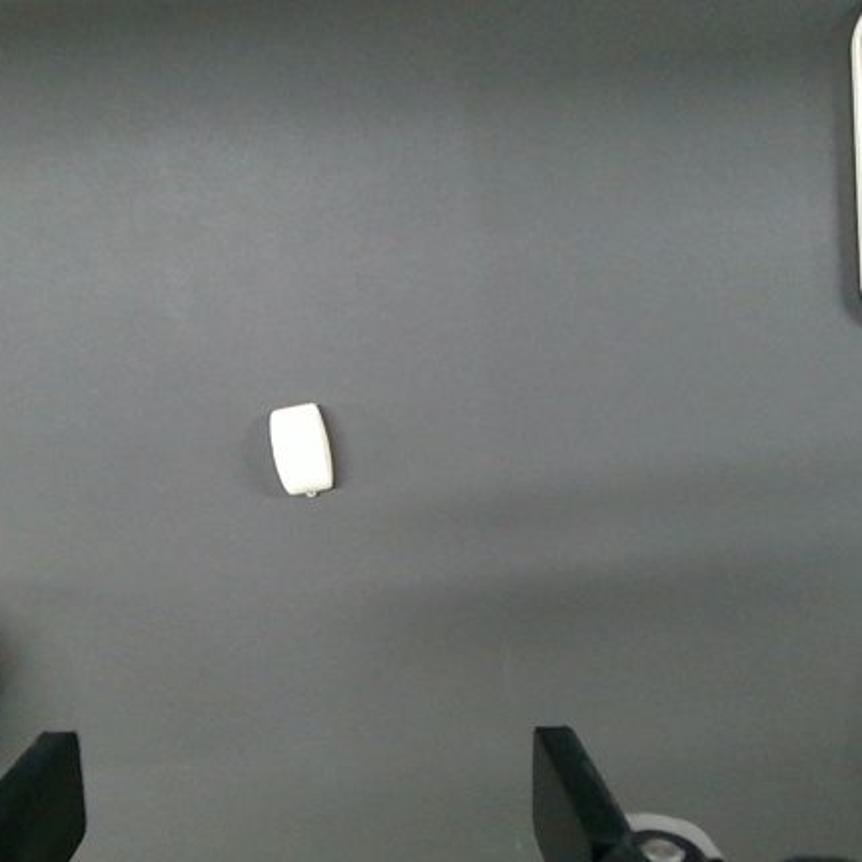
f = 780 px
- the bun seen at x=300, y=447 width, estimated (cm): 4.2
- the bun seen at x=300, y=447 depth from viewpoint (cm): 54.5
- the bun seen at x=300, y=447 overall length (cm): 6.5
